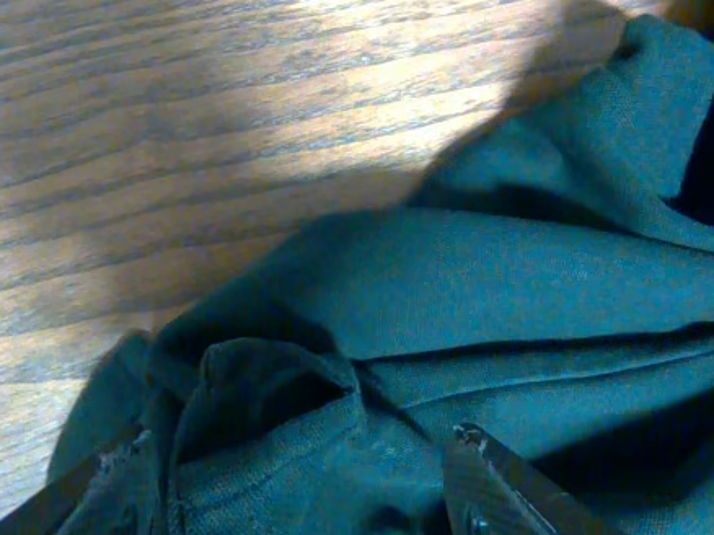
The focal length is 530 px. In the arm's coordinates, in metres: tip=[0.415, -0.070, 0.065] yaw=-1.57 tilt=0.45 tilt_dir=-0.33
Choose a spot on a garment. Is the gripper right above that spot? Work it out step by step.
Garment: at (569, 304)
Going straight down, the gripper lands at: (280, 404)
Gap right in the image ≈ 0.088 m
Gap up in the image ≈ 0.021 m
Image right, in the arm's axes = (cos(yaw), sin(yaw)) = (cos(-1.57), sin(-1.57)) = (0.001, -1.000)
Image up, in the arm's axes = (-sin(yaw), cos(yaw)) = (1.000, 0.001)
Move = gap right · image right + gap up · image up = 0.088 · (0.001, -1.000) + 0.021 · (1.000, 0.001) = (0.021, -0.088) m
New position = tip + move = (0.415, -0.070) + (0.021, -0.088) = (0.436, -0.158) m
Length of the move = √(0.021² + (-0.088)²) = 0.090 m
Lined up (within 0.02 m)? 0.090 ≥ 0.02, so no
